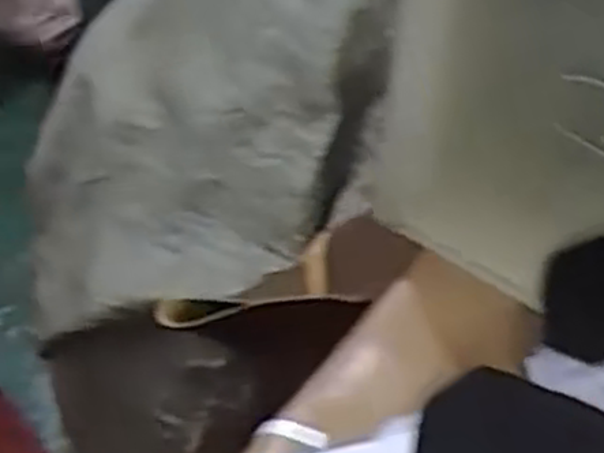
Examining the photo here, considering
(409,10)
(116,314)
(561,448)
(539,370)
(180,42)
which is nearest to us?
(561,448)

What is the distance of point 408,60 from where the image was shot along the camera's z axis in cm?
63.8

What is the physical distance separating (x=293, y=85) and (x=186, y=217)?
15.0 centimetres

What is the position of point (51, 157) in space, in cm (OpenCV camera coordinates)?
(-22.5, -6.2, 94.3)

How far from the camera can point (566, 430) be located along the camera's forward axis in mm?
462

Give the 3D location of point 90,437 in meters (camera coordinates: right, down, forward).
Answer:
(-0.189, 0.190, 0.935)

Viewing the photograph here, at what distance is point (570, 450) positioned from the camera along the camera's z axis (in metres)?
0.458

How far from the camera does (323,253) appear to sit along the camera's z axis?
29.60 inches

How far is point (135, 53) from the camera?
0.978 metres

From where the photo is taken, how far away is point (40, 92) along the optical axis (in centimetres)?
133.8

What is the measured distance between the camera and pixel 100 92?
37.32 inches

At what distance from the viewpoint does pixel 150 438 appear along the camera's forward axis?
0.913m

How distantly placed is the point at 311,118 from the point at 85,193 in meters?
0.214

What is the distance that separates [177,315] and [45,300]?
0.822 ft

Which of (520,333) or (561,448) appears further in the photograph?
(520,333)

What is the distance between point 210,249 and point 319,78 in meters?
0.177

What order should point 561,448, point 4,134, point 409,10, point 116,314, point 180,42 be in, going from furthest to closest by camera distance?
point 4,134
point 180,42
point 116,314
point 409,10
point 561,448

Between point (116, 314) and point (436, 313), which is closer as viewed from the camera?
point (436, 313)

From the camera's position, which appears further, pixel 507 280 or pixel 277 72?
pixel 277 72

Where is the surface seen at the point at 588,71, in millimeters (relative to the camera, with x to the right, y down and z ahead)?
(179, -97, 616)

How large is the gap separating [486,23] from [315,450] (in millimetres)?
281

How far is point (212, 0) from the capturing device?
98.7 centimetres

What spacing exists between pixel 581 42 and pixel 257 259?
1.214 feet
